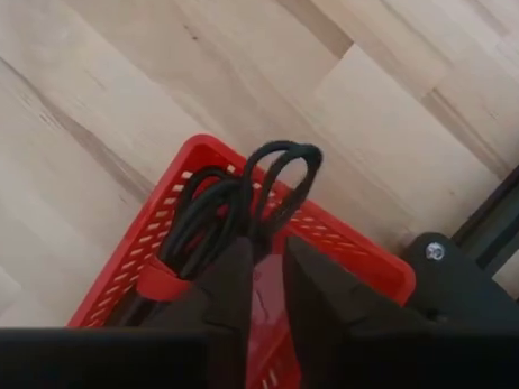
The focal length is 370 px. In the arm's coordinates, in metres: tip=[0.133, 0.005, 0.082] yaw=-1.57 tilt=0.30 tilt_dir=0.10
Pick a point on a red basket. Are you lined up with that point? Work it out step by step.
Red basket: at (380, 267)
Spot straight below the gripper: (263, 230)
Gap right in the image: about 0.052 m
Gap up in the image: about -0.018 m
Image right, in the arm's axes = (cos(yaw), sin(yaw)) = (cos(-1.57), sin(-1.57)) = (0.001, -1.000)
Image up, in the arm's axes = (-sin(yaw), cos(yaw)) = (1.000, 0.001)
Move = gap right * image right + gap up * image up = 0.052 * (0.001, -1.000) + (-0.018) * (1.000, 0.001) = (-0.018, -0.052) m
New position = tip + move = (0.133, 0.005) + (-0.018, -0.052) = (0.115, -0.047) m
Distance to move = sqrt((-0.018)^2 + (-0.052)^2) = 0.055 m
Lined up (within 0.02 m)? 0.055 >= 0.02, so no
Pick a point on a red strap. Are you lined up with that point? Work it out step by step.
Red strap: at (161, 287)
Spot straight below the gripper: (263, 230)
Gap right in the image: about -0.044 m
Gap up in the image: about -0.028 m
Image right, in the arm's axes = (cos(yaw), sin(yaw)) = (cos(-1.57), sin(-1.57)) = (0.001, -1.000)
Image up, in the arm's axes = (-sin(yaw), cos(yaw)) = (1.000, 0.001)
Move = gap right * image right + gap up * image up = -0.044 * (0.001, -1.000) + (-0.028) * (1.000, 0.001) = (-0.028, 0.044) m
New position = tip + move = (0.133, 0.005) + (-0.028, 0.044) = (0.105, 0.049) m
Distance to move = sqrt((-0.028)^2 + 0.044^2) = 0.052 m
Lined up (within 0.02 m)? 0.052 >= 0.02, so no
